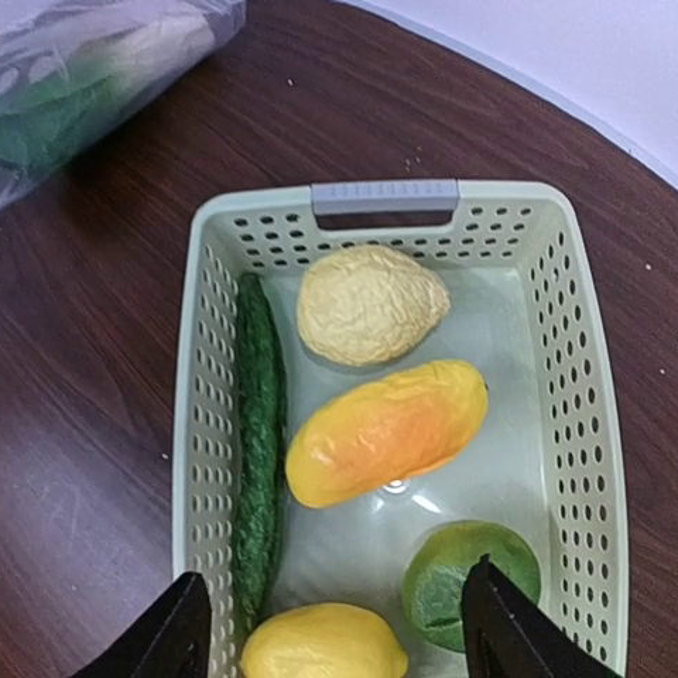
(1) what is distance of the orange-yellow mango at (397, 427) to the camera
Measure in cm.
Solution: Around 23.1 cm
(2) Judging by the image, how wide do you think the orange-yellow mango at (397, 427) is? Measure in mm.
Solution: Around 53 mm
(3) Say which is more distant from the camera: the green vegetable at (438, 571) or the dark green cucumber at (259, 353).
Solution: The dark green cucumber
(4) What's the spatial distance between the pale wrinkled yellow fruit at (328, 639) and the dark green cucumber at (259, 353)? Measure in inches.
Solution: Around 6.4 in
